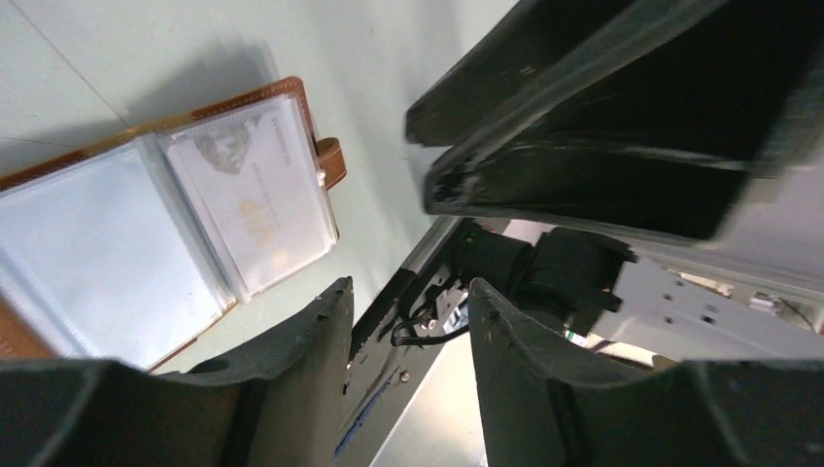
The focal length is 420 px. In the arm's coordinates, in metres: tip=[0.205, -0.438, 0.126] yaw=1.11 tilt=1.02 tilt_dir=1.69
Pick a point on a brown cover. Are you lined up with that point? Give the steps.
Brown cover: at (21, 342)
Where the gripper would land if lowered straight down: (241, 227)
Gap right in the picture ~ -0.088 m
Gap up in the picture ~ -0.021 m
Picture right, in the arm's axes = (cos(yaw), sin(yaw)) = (cos(1.11), sin(1.11)) = (0.445, 0.896)
Picture up, in the arm's axes = (-sin(yaw), cos(yaw)) = (-0.896, 0.445)
Move = gap right * picture right + gap up * picture up = -0.088 * (0.445, 0.896) + (-0.021) * (-0.896, 0.445) = (-0.020, -0.088) m
New position = tip + move = (0.205, -0.438) + (-0.020, -0.088) = (0.185, -0.526) m
Length of the move = sqrt((-0.020)**2 + (-0.088)**2) = 0.090 m
Lined up (within 0.02 m)? 0.090 >= 0.02, so no
